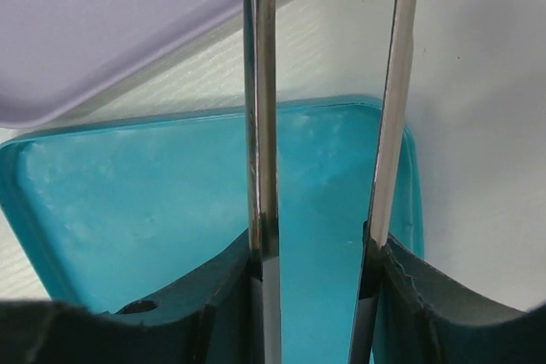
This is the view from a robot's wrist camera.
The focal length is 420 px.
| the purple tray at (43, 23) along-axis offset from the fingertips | 0.06 meters |
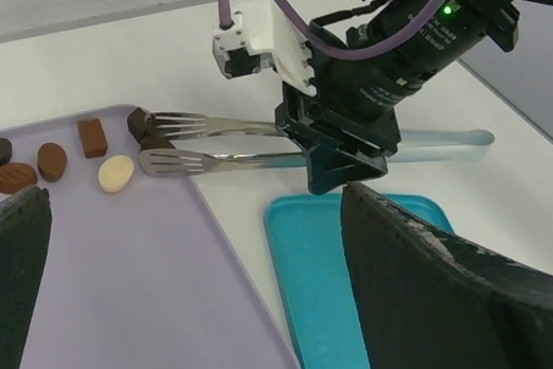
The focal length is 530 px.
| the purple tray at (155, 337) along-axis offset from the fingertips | 0.05 meters |
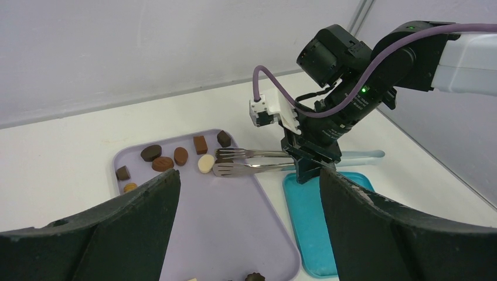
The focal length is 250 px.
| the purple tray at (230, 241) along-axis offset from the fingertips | 0.04 meters |
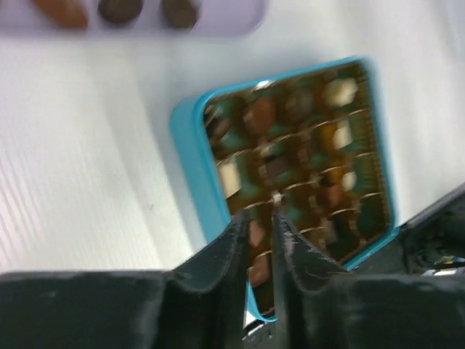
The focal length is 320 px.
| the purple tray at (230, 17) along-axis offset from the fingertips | 0.19 meters |
